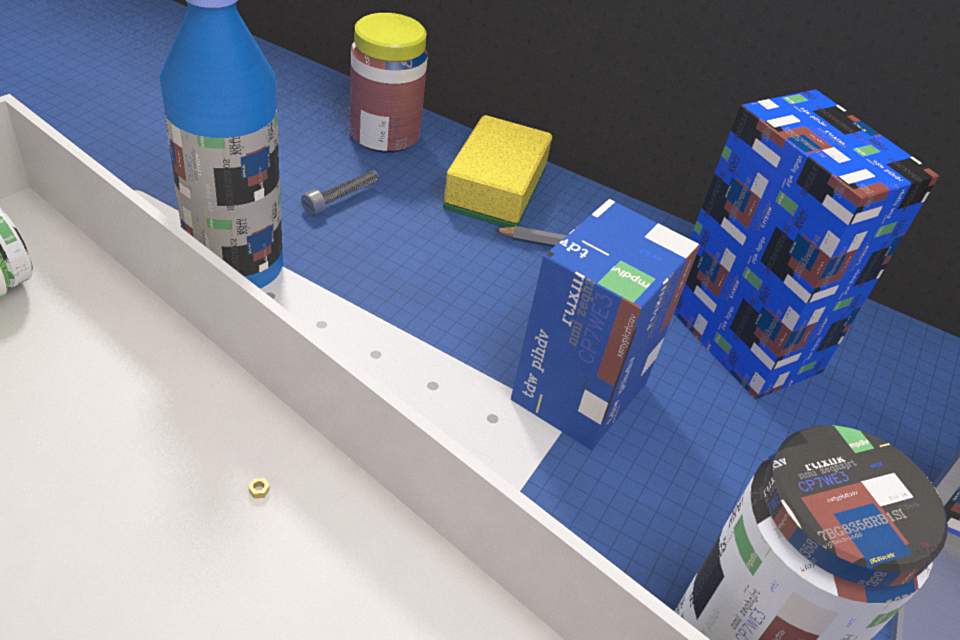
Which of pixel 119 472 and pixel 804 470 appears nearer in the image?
pixel 804 470

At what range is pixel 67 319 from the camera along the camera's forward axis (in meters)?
0.550

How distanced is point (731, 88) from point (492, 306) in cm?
30.5

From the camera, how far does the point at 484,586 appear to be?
453 millimetres

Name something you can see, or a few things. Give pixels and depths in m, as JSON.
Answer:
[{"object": "box", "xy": [795, 237], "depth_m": 0.512}, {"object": "sponge", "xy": [497, 172], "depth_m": 0.669}]

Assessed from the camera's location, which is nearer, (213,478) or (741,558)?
(741,558)

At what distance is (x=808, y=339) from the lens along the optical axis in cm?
55.5

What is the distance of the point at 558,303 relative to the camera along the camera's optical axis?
48.1 cm

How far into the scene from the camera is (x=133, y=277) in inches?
23.00

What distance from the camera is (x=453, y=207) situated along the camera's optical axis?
68.2cm

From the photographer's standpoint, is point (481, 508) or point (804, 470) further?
point (481, 508)

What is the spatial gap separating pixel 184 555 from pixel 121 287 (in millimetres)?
213

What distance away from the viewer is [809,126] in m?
0.513

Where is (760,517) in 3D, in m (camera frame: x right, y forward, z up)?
(0.114, 0.351, -0.080)

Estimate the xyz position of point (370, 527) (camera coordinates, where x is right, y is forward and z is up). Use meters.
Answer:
(-0.059, 0.470, -0.113)

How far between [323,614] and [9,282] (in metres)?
0.298

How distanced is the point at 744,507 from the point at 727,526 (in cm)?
2.4

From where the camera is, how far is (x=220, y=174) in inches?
20.52
